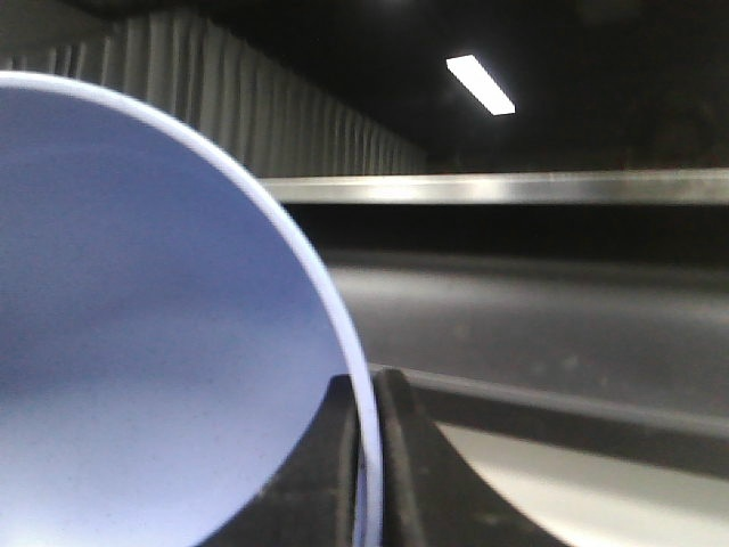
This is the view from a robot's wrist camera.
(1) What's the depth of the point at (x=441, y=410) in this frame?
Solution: Around 32.2 cm.
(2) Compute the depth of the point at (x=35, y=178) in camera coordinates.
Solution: Around 13.3 cm.
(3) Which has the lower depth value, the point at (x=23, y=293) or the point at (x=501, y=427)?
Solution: The point at (x=23, y=293).
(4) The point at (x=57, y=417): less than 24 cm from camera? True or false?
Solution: True.
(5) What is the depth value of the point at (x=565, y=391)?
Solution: Around 30.7 cm.
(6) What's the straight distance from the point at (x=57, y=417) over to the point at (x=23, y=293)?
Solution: Around 3.5 cm.
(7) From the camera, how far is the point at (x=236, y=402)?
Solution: Around 15.0 cm.
